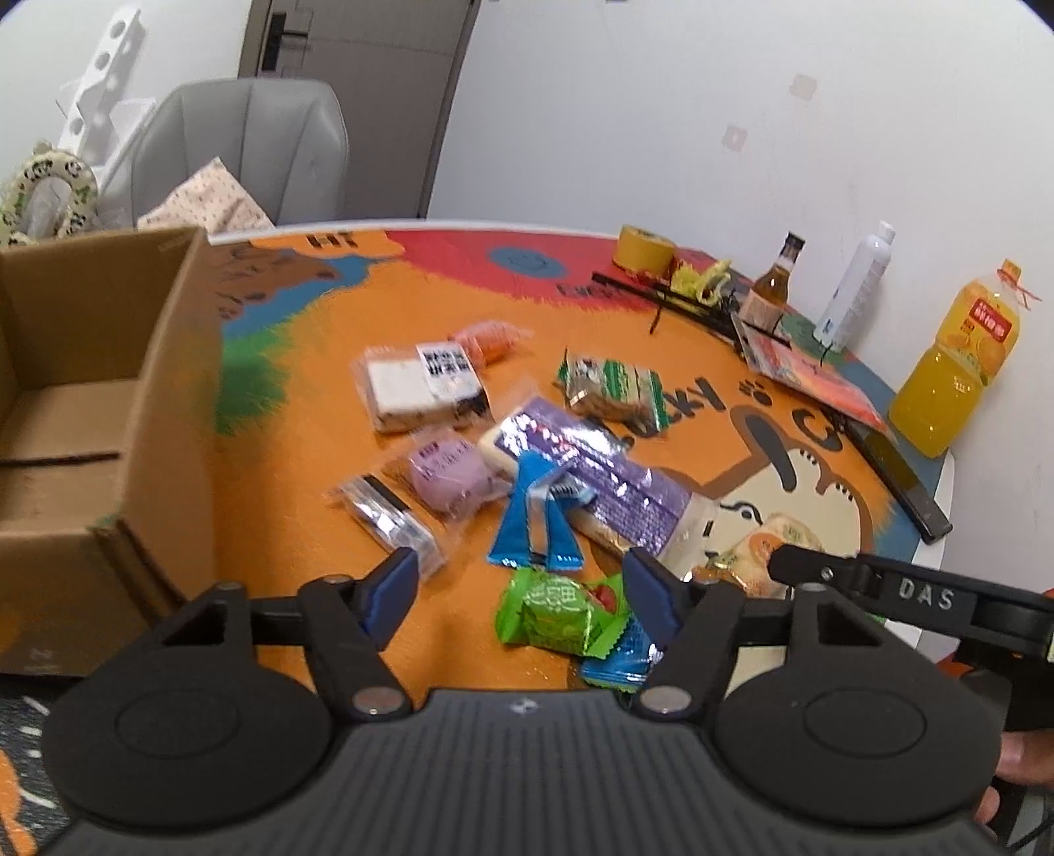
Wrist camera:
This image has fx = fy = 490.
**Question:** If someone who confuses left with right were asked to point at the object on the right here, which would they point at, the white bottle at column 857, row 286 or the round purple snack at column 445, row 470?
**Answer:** The round purple snack.

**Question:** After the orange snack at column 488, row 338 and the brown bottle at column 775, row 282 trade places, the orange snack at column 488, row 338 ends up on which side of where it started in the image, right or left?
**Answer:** Right.

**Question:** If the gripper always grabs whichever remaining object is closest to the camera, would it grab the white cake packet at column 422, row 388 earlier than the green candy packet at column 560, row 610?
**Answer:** No.

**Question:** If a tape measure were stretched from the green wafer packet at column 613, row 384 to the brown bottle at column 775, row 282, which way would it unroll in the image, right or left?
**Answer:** Right.

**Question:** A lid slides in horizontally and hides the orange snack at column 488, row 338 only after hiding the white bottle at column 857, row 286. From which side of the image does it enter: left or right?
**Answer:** Right.

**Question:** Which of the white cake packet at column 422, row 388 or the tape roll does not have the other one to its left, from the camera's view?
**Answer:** The white cake packet.

